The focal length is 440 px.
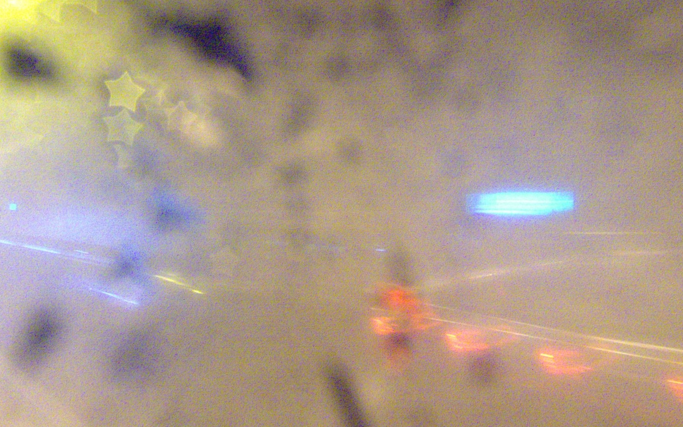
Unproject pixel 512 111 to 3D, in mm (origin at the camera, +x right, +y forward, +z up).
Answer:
(2351, 6114, 1365)

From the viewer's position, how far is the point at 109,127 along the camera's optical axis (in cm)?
1365

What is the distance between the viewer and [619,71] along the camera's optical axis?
5246mm

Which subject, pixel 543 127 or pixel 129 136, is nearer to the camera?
pixel 543 127

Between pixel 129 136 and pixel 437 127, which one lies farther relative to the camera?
pixel 129 136

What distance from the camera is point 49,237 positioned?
57.9 ft

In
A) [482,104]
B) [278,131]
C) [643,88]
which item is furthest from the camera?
[278,131]

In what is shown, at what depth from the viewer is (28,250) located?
14643 mm

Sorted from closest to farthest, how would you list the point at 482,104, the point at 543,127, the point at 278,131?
the point at 543,127 → the point at 482,104 → the point at 278,131

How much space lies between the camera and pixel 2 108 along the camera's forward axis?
593 inches

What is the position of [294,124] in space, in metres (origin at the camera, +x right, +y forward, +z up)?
(-0.96, 8.78, 1.74)

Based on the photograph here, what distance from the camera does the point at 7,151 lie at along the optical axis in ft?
68.7

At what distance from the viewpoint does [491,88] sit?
618 centimetres

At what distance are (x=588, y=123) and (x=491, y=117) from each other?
1.23 meters

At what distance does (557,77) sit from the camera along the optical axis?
570 centimetres

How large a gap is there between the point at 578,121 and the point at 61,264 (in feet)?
37.7

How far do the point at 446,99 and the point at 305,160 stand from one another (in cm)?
313

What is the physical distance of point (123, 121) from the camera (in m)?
13.0

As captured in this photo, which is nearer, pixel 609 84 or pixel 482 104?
pixel 609 84

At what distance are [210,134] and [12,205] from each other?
17.7 meters

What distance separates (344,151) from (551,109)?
348 cm

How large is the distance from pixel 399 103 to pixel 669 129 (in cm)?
355

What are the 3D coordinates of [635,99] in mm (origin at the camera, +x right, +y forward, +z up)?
(3404, 5206, 1293)
